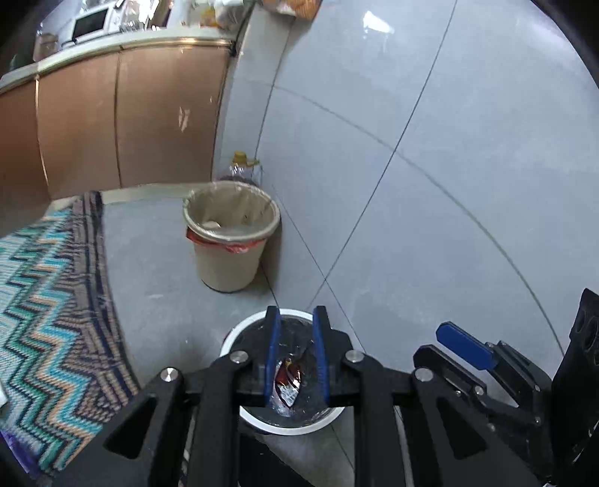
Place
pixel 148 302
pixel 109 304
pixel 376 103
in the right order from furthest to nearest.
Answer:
pixel 148 302 → pixel 376 103 → pixel 109 304

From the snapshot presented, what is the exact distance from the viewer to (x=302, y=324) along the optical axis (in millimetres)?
458

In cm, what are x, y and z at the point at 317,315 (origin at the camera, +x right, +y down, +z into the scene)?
(1.1, 3.2, 11.4)

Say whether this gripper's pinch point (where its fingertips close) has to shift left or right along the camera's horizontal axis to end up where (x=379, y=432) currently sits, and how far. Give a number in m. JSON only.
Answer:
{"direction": "right", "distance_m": 0.022}

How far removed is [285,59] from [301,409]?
38.36 inches

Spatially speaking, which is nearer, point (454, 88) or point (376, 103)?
point (454, 88)

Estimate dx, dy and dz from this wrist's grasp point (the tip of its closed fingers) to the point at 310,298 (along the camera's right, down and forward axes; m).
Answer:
(0.035, 0.079, 0.435)

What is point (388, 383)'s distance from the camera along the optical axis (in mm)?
62

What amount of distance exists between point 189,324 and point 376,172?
0.640 metres

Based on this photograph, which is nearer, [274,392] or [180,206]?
[274,392]

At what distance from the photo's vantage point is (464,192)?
0.208 m

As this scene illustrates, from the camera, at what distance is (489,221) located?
0.599 feet

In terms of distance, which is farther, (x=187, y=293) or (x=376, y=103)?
(x=187, y=293)

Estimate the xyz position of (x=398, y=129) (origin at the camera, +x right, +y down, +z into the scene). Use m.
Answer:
(0.148, -0.177, 0.274)

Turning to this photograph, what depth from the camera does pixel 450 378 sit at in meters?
0.096

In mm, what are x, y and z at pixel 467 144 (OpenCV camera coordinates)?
(198, -124, 189)

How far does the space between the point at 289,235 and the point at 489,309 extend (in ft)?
1.701

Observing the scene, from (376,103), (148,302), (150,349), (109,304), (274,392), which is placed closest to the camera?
(109,304)

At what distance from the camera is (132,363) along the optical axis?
0.143 meters

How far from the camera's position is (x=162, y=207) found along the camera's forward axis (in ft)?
3.054

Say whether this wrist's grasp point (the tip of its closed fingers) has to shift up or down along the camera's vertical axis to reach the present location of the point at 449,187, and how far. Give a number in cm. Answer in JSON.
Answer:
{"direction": "up", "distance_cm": 11.4}

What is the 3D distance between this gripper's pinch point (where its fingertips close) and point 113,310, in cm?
18.0

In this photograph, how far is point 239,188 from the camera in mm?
709

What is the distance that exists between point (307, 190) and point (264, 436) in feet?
2.068

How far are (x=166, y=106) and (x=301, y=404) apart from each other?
42.74 inches

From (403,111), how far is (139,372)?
1.426 feet

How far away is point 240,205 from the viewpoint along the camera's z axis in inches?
29.18
